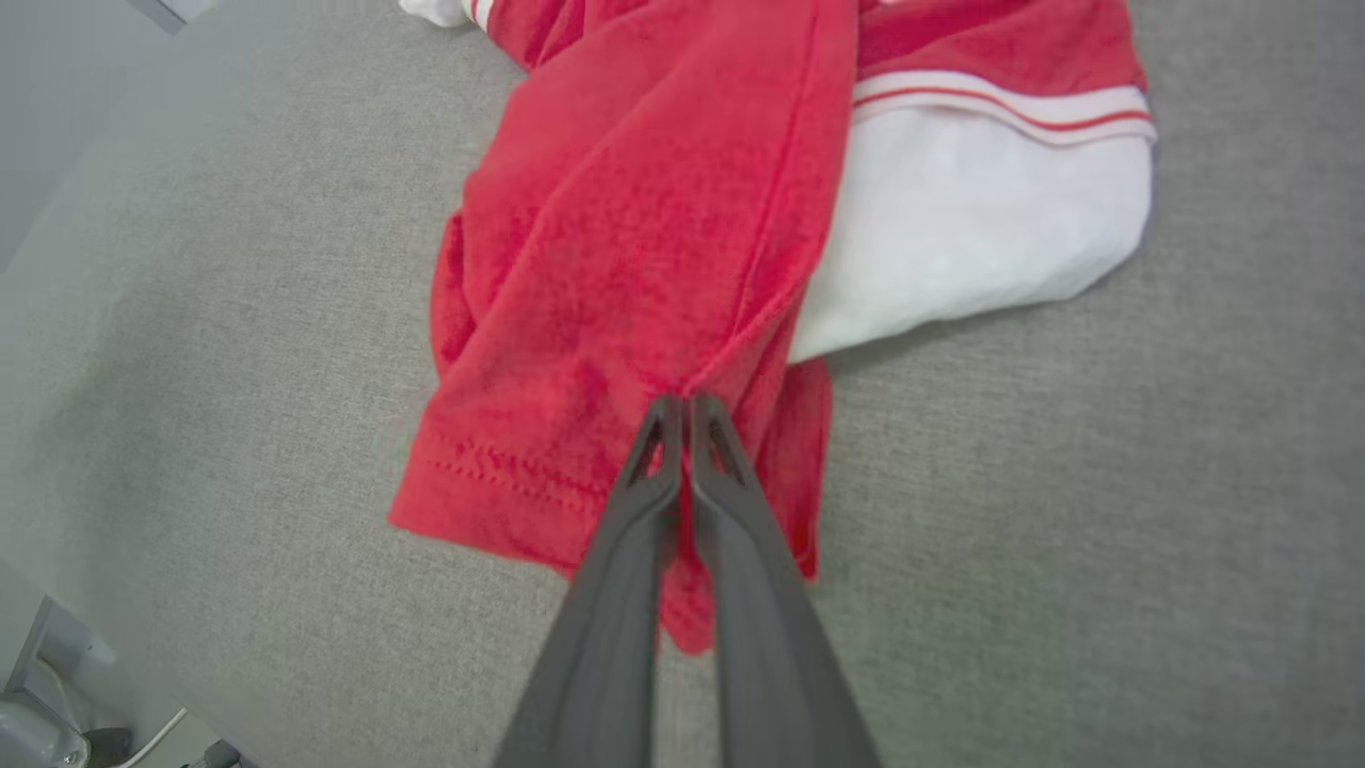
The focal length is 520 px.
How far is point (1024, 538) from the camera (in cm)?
12.0
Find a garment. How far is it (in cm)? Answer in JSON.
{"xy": [642, 236], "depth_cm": 11.8}
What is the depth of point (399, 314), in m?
0.20
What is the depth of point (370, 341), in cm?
20.2
